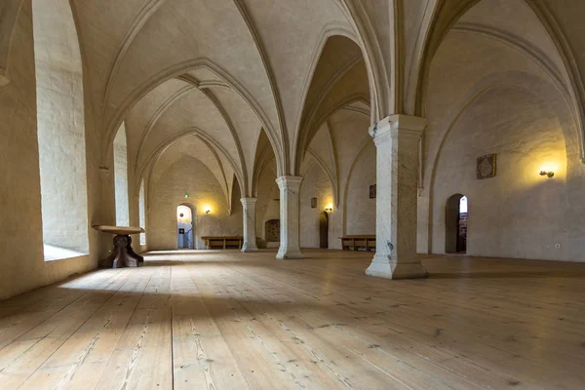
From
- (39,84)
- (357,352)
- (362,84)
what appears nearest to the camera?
(357,352)

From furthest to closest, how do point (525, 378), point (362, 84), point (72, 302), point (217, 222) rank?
point (217, 222) > point (362, 84) > point (72, 302) > point (525, 378)

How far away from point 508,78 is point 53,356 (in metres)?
12.4

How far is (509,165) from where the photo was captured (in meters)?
10.5

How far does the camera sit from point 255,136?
1455 cm

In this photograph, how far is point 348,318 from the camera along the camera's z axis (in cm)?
295

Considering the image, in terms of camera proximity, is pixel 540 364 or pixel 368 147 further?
pixel 368 147

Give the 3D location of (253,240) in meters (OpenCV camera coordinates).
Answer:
(-1.83, 2.15, 15.70)

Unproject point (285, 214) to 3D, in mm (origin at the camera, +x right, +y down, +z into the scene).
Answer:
(-236, 613, 10656)

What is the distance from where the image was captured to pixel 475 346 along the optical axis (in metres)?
2.20

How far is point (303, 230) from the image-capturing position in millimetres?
21328

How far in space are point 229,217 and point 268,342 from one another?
19586 millimetres

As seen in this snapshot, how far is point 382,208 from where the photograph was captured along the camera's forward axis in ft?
19.1

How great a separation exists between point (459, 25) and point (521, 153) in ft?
14.6

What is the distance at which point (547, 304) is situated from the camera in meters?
3.46

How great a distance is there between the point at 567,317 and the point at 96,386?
3683mm

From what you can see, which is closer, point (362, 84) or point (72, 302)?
point (72, 302)

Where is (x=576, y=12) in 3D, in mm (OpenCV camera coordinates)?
(6464, -4158, 7516)

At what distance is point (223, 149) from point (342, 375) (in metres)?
16.1

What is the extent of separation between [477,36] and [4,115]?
35.6 ft

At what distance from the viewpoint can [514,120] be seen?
10375 mm

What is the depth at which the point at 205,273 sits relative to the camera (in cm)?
660

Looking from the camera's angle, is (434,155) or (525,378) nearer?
(525,378)
